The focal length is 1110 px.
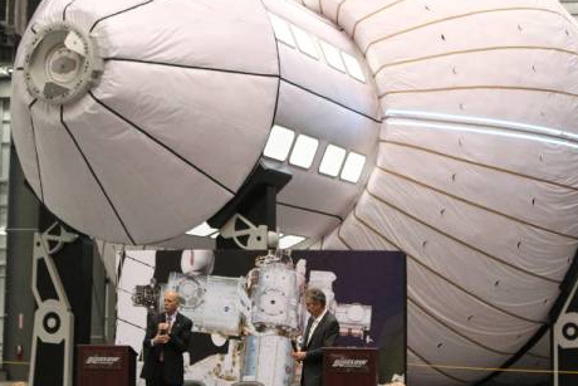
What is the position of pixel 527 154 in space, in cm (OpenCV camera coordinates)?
(334, -55, 1555)

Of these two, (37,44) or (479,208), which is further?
(479,208)

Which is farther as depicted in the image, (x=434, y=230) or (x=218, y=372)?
(x=434, y=230)

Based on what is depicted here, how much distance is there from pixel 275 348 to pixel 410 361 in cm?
423

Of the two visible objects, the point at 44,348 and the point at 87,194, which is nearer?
the point at 87,194

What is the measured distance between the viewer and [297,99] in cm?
1292

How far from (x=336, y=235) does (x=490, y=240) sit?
217cm

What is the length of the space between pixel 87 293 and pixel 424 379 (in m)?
5.10

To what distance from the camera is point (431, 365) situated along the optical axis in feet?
52.8

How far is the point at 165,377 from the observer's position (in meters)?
11.5

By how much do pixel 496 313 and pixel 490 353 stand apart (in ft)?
2.89

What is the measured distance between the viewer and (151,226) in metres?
12.6

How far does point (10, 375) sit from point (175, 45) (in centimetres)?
1595

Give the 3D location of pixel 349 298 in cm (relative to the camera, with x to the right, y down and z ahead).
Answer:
(71, 123, 1293)

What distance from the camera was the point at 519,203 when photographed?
50.8ft

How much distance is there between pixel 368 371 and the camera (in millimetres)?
9726

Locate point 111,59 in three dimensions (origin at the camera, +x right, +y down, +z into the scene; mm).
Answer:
(-1832, -1373, 11526)

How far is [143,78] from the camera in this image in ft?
38.3

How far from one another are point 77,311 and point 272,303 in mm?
3566

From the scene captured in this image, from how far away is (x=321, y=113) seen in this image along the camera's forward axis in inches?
531

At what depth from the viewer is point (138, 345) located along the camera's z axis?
13262 mm
